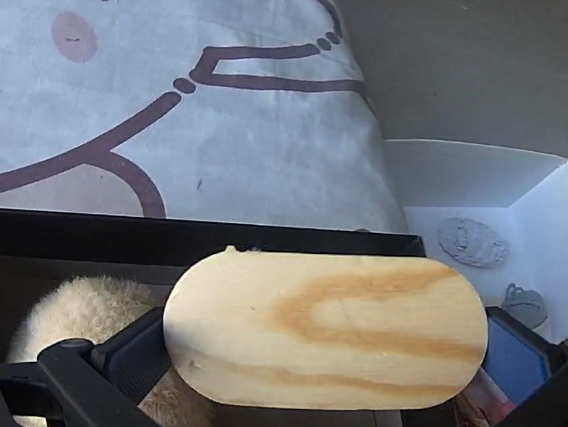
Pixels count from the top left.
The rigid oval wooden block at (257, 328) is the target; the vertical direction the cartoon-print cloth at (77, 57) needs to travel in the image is down.
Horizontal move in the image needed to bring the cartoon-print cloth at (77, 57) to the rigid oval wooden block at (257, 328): right.
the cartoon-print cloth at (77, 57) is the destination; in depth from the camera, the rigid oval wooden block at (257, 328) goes farther
